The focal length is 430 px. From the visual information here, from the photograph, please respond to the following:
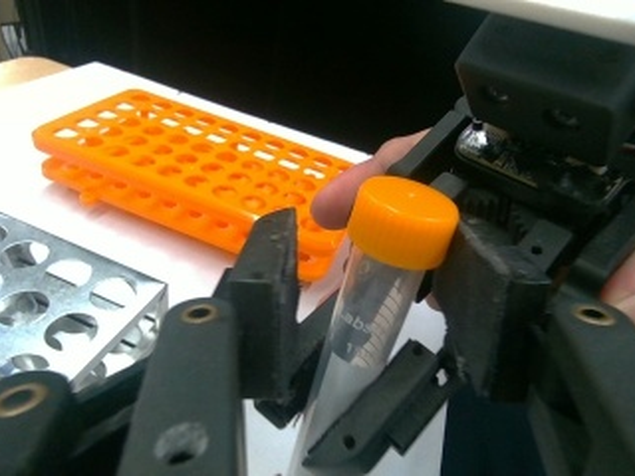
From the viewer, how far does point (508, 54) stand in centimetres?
11.2

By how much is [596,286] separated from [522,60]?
6.1 centimetres

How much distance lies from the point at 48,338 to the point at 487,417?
0.771 ft

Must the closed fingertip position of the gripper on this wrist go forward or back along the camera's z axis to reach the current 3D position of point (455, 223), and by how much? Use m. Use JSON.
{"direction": "back", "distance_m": 0.024}

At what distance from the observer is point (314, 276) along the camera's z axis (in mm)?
299

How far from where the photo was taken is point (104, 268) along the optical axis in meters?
0.20

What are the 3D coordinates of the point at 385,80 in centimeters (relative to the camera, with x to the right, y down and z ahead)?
(16.5, -38.0, 103.5)

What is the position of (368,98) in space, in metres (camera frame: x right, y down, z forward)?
(0.126, -0.349, 1.073)

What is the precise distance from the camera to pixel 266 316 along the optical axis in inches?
2.94

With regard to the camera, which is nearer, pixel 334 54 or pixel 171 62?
pixel 334 54

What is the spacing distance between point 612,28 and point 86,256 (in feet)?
0.69

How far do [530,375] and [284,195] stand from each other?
0.26 m

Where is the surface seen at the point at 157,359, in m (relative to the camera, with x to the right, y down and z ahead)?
(-0.022, 0.017, 0.061)

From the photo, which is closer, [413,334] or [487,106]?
[487,106]

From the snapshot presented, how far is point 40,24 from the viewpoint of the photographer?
1.21 meters

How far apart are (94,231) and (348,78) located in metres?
0.88

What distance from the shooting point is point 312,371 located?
0.12 meters

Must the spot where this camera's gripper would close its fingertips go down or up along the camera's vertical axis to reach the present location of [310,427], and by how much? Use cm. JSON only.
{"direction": "down", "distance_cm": 4.7}

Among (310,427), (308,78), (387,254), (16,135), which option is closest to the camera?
(387,254)

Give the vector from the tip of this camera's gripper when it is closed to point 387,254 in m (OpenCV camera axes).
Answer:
(0.003, 0.001, -0.026)

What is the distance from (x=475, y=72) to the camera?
11.8 centimetres

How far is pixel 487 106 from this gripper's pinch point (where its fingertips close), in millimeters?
60

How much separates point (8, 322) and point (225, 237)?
15.7 cm

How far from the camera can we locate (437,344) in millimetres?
296

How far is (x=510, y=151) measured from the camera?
0.444ft

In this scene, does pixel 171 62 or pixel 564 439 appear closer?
pixel 564 439

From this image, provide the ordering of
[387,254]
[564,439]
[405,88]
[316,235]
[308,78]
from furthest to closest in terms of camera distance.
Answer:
1. [308,78]
2. [405,88]
3. [316,235]
4. [387,254]
5. [564,439]
